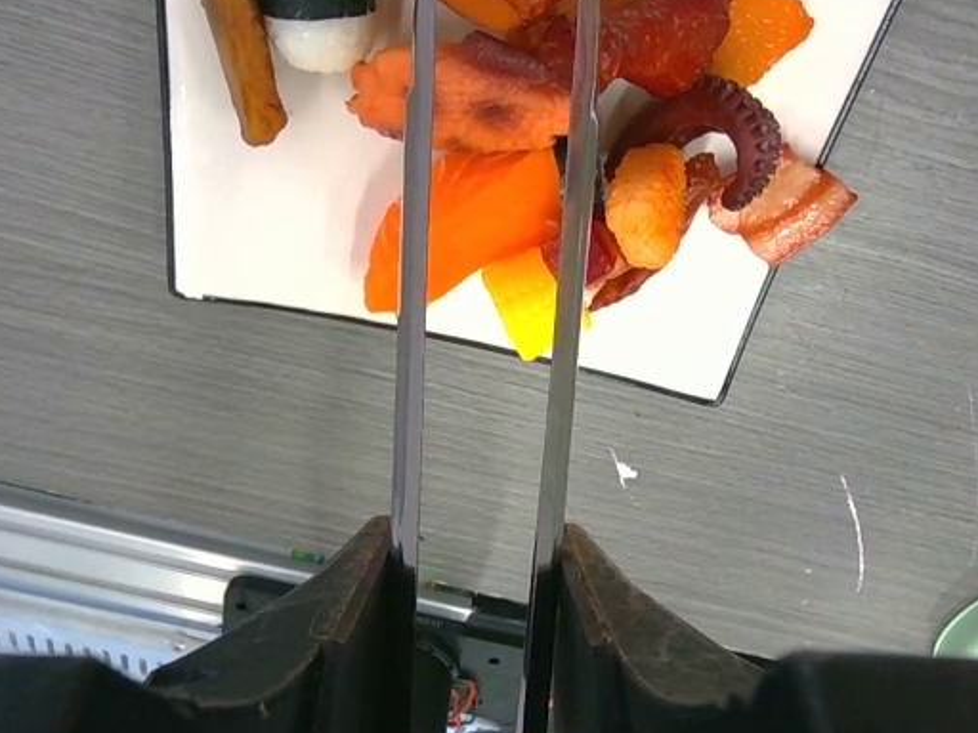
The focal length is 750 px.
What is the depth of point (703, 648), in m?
0.083
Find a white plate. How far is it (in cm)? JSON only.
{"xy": [272, 226], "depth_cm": 26.0}
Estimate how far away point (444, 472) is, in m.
0.349
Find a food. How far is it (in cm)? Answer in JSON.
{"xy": [233, 14], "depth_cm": 20.3}
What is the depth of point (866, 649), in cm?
40.3
